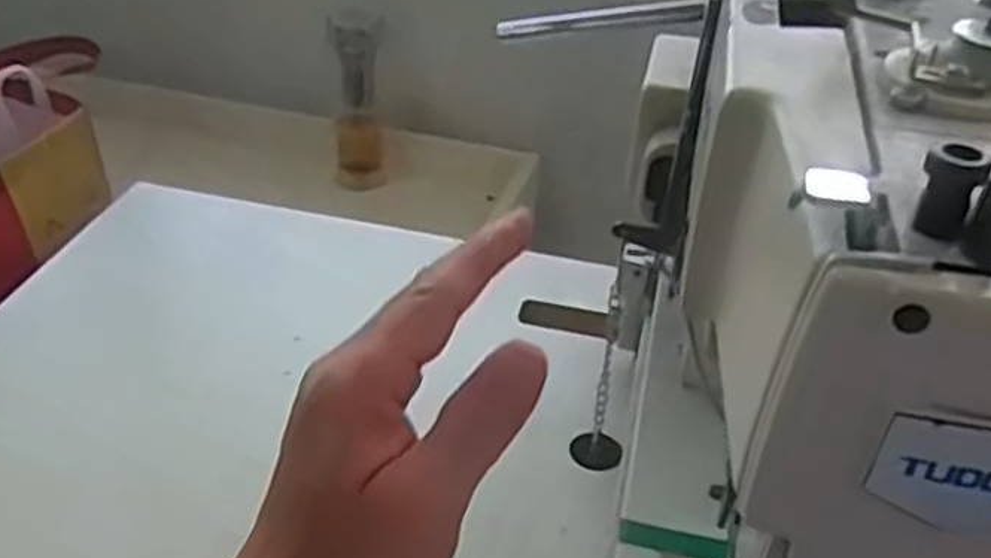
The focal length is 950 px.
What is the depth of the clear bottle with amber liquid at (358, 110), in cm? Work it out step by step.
Edge pixels: (355, 11), (355, 189)
True size ≈ 22.1 cm
Apparent size = 189 - 11 = 178 px
Distance = focal length × true size / apparent size = 950 × 22.1 / 178 = 117.9 cm
